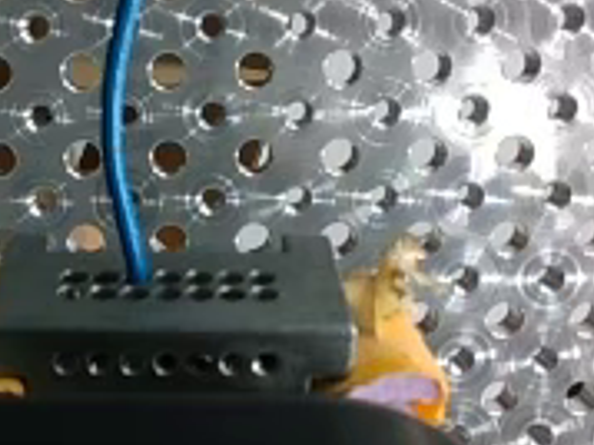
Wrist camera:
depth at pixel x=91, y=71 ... 22.4 centimeters.
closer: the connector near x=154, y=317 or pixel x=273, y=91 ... The connector near x=154, y=317.
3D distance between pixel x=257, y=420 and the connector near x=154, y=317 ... 3.2 centimeters.
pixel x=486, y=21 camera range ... 23.3 centimeters.
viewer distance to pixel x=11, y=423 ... 8.3 centimeters.
